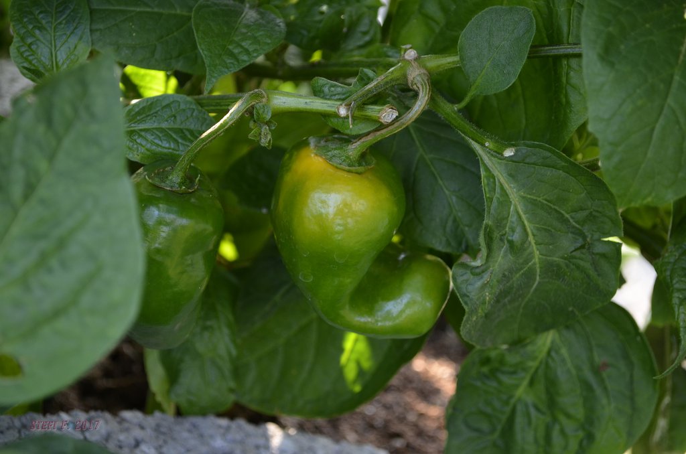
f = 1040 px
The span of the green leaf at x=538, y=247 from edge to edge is 2.8 in.
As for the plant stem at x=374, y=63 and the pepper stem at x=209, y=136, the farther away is the plant stem.
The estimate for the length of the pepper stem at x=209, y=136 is 1.8 in.
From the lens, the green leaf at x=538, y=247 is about 15.0 in away.
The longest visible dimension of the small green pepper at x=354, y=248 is 3.2 in.
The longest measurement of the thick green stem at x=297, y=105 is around 2.8 in.
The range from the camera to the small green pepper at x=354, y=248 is 14.4 in.
